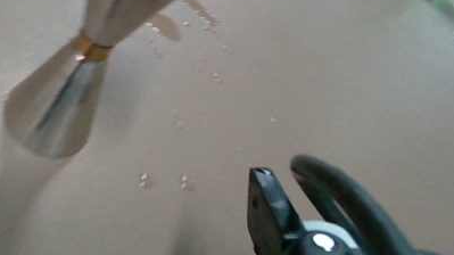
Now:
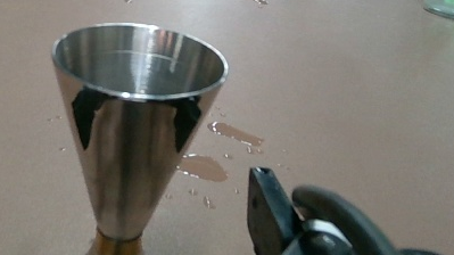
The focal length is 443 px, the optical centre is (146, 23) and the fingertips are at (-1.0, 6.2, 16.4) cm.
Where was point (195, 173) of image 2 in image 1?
[156, 27]
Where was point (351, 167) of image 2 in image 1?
[279, 71]
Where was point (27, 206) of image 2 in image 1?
out of view
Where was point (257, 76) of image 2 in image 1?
out of view
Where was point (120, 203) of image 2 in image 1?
[108, 15]
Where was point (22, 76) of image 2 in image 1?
out of view
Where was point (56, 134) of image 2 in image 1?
out of view
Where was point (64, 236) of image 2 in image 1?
[36, 31]
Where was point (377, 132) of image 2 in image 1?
[312, 54]
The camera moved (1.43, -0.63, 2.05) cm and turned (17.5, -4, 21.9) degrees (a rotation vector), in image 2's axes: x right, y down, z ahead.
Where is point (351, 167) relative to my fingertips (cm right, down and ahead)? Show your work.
Same point in image 1: (279, 71)
Lens distortion: small, but the shift is too small to rely on once the turn is undone
Depth by eye ≈ 28.7 cm
Right of the camera ≈ 13.4 cm
Down from the camera ≈ 9.5 cm
From the fingertips = (right, down, depth) - fingertips = (13.4, 9.5, 28.7) - (-1.0, 6.2, 16.4) = (14.4, 3.3, 12.3) cm
Would closing now pinch that exact spot? no
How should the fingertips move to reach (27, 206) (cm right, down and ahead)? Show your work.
Same point in image 1: out of view, so can't triangulate
Depth by eye ≈ 22.1 cm
Right of the camera = (x - centre x) · depth / focal length = (27 - 146) · 22.1 / 443 = -5.9 cm
Down from the camera = (y - centre y) · depth / focal length = (206 - 23) · 22.1 / 443 = 9.1 cm
From the fingertips = (right, down, depth) - fingertips = (-5.9, 9.1, 22.1) - (-1.0, 6.2, 16.4) = (-4.9, 2.9, 5.7) cm
Would closing now pinch that exact spot? no
